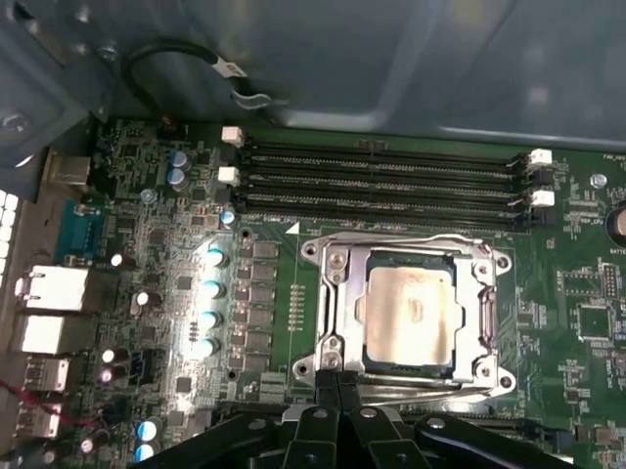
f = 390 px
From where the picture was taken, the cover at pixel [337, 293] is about 0.179 m away.
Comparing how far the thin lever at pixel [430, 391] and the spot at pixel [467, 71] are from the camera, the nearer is the spot at pixel [467, 71].
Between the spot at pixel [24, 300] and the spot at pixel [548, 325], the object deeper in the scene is the spot at pixel [548, 325].
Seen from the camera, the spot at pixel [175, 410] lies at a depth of 0.172 m.
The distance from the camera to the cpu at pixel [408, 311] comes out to 0.176 m.
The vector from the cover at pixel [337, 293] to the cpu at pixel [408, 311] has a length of 0.033 m.
